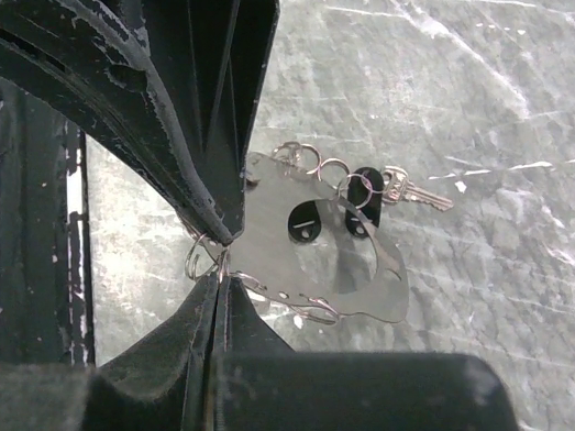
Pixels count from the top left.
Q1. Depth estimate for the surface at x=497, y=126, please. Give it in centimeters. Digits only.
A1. 34.6

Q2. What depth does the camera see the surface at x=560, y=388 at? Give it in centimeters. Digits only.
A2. 30.5

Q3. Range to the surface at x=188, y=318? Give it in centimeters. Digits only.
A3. 10.4

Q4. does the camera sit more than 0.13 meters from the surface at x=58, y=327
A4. yep

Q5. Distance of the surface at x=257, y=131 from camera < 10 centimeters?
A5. nope

